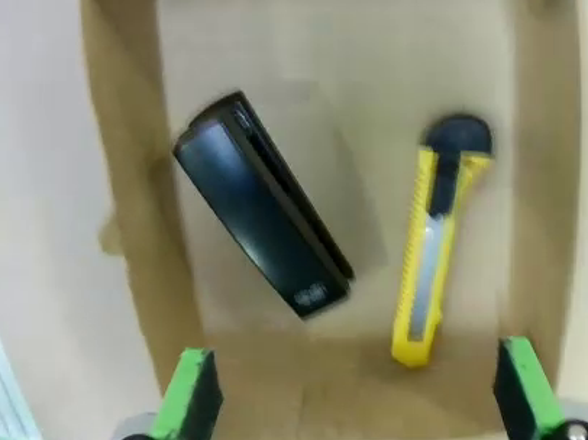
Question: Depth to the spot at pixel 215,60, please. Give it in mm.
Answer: 262

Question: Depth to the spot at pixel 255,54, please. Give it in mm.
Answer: 259

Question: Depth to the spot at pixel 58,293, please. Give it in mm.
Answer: 318

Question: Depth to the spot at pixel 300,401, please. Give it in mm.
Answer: 273

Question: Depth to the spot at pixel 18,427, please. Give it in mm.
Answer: 531

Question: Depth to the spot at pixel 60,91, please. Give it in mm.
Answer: 278

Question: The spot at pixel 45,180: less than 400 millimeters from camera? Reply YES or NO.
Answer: YES.

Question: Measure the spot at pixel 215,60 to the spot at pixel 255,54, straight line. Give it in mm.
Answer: 22

